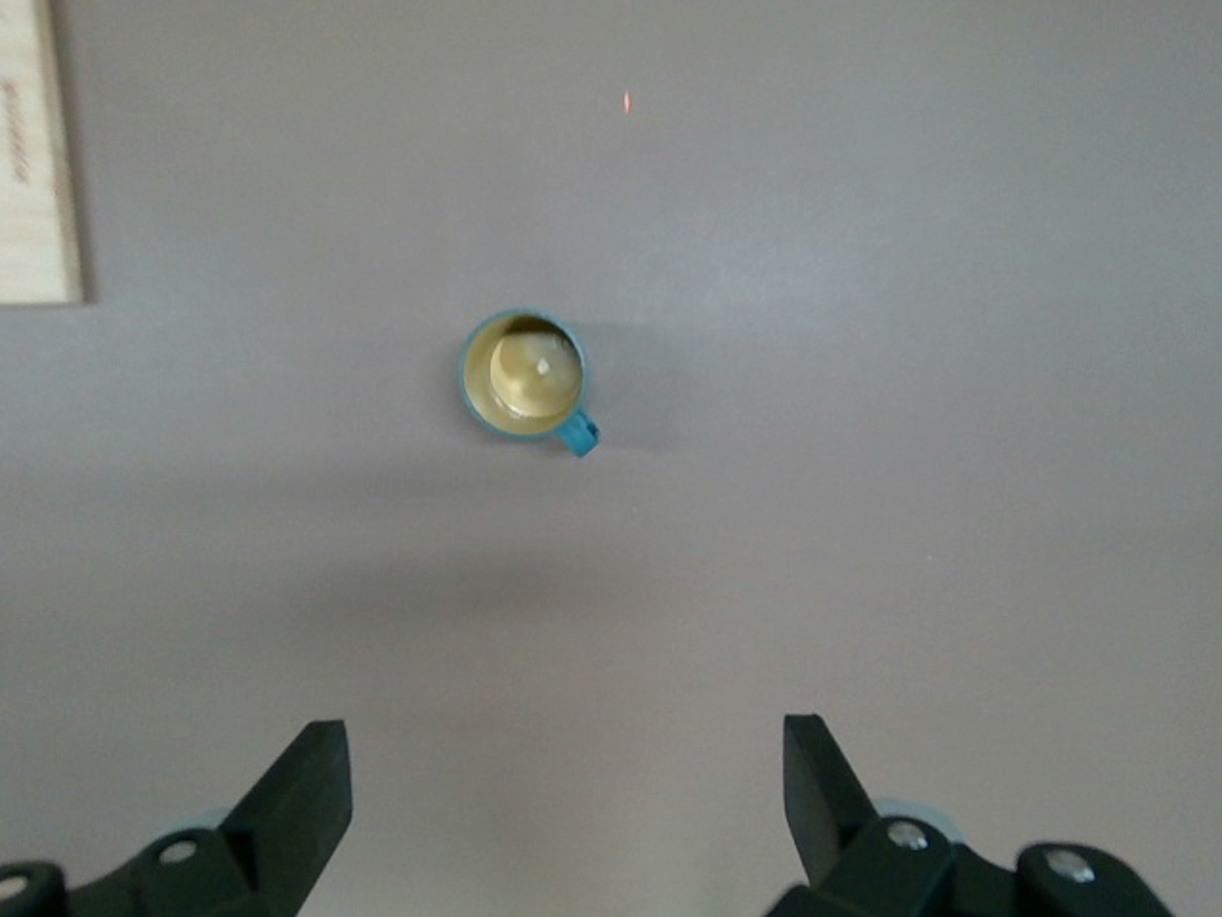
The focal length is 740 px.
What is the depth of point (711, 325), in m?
0.561
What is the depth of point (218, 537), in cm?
59.2
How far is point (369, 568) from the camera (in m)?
0.593
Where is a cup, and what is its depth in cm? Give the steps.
Location: (526, 377)
Opposite edges: (461, 358), (585, 392)
Apparent span = √((585 − 461)² + (392 − 358)²) = 129 px
Real span ≈ 9.7 cm
Depth = focal length × real span / apparent span = 740 × 9.7 / 129 = 55.6 cm
